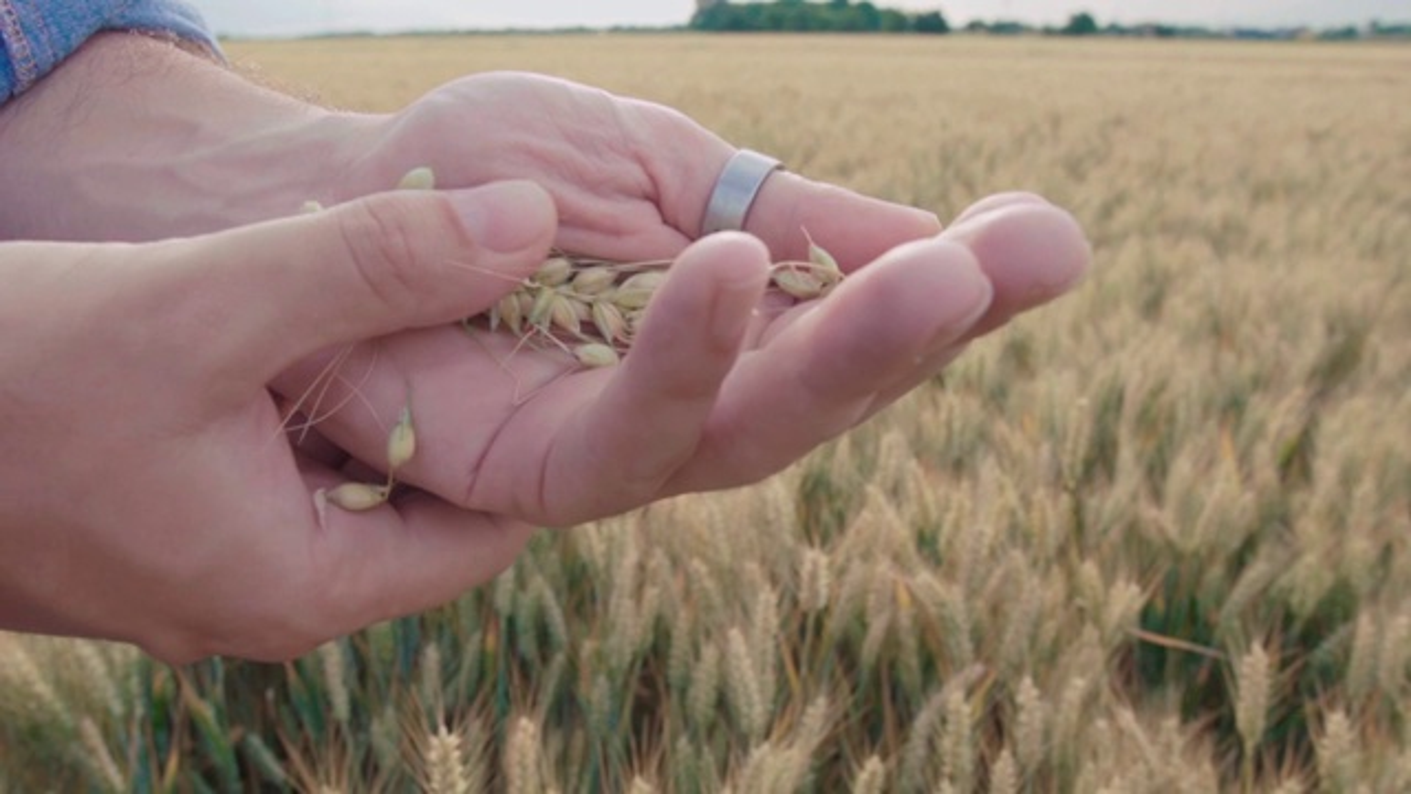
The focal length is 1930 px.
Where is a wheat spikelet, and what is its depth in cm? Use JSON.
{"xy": [766, 645], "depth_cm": 109.5}
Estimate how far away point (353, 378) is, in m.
1.060
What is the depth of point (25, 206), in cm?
116.9
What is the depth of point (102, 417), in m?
0.921
